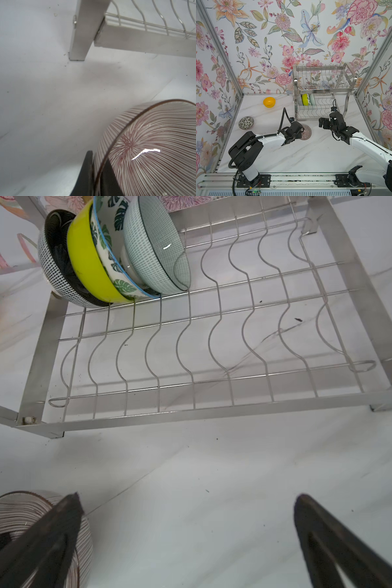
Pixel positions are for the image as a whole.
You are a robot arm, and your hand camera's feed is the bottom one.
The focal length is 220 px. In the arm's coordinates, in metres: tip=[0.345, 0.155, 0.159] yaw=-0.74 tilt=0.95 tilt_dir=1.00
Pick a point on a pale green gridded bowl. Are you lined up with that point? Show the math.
Pale green gridded bowl: at (150, 243)
Where the gripper would land if lowered vertically: (215, 502)
Error right in the image ≈ -0.038 m
Error up in the image ≈ 0.221 m
Image right, in the arm's axes = (cos(yaw), sin(yaw)) = (cos(-0.74), sin(-0.74)) = (0.738, -0.674)
Image up, in the arm's axes = (-sin(yaw), cos(yaw)) = (0.674, 0.738)
Move = error right × image right + error up × image up = -0.038 × (0.738, -0.674) + 0.221 × (0.674, 0.738) = (0.121, 0.189) m
New position = tip + move = (0.345, 0.155) + (0.121, 0.189) = (0.466, 0.344) m
Length of the move = √(0.121² + 0.189²) = 0.224 m
Lined up (within 0.02 m)? 0.224 ≥ 0.02, so no
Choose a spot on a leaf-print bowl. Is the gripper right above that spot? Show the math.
Leaf-print bowl: at (110, 260)
Where the gripper would land if lowered vertically: (215, 502)
Error right in the image ≈ -0.086 m
Error up in the image ≈ 0.218 m
Image right, in the arm's axes = (cos(yaw), sin(yaw)) = (cos(-0.74), sin(-0.74)) = (0.738, -0.674)
Image up, in the arm's axes = (-sin(yaw), cos(yaw)) = (0.674, 0.738)
Move = error right × image right + error up × image up = -0.086 × (0.738, -0.674) + 0.218 × (0.674, 0.738) = (0.083, 0.219) m
New position = tip + move = (0.345, 0.155) + (0.083, 0.219) = (0.428, 0.374) m
Length of the move = √(0.083² + 0.219²) = 0.234 m
Lined up (within 0.02 m)? 0.234 ≥ 0.02, so no
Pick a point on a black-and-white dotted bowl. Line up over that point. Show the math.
Black-and-white dotted bowl: at (48, 264)
Where the gripper would land if lowered vertically: (215, 502)
Error right in the image ≈ -0.161 m
Error up in the image ≈ 0.227 m
Image right, in the arm's axes = (cos(yaw), sin(yaw)) = (cos(-0.74), sin(-0.74)) = (0.738, -0.674)
Image up, in the arm's axes = (-sin(yaw), cos(yaw)) = (0.674, 0.738)
Move = error right × image right + error up × image up = -0.161 × (0.738, -0.674) + 0.227 × (0.674, 0.738) = (0.034, 0.276) m
New position = tip + move = (0.345, 0.155) + (0.034, 0.276) = (0.379, 0.431) m
Length of the move = √(0.034² + 0.276²) = 0.278 m
Lined up already (within 0.02 m)? 0.278 ≥ 0.02, so no
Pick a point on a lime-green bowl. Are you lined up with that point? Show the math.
Lime-green bowl: at (85, 266)
Where the gripper would land if lowered vertically: (215, 502)
Error right in the image ≈ -0.120 m
Error up in the image ≈ 0.223 m
Image right, in the arm's axes = (cos(yaw), sin(yaw)) = (cos(-0.74), sin(-0.74)) = (0.738, -0.674)
Image up, in the arm's axes = (-sin(yaw), cos(yaw)) = (0.674, 0.738)
Move = error right × image right + error up × image up = -0.120 × (0.738, -0.674) + 0.223 × (0.674, 0.738) = (0.062, 0.245) m
New position = tip + move = (0.345, 0.155) + (0.062, 0.245) = (0.407, 0.400) m
Length of the move = √(0.062² + 0.245²) = 0.253 m
Lined up (within 0.02 m)? 0.253 ≥ 0.02, so no
